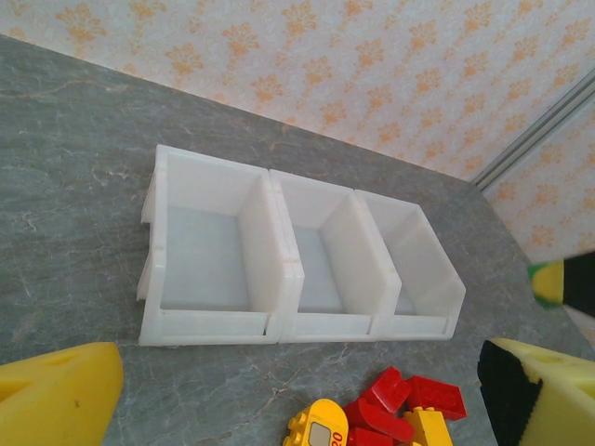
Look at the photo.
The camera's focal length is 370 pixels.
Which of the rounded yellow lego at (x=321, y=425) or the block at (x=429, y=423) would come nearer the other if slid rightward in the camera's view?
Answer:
The rounded yellow lego
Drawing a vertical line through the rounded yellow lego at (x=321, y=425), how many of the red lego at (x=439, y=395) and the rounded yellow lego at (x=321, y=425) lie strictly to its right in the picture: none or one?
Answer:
One
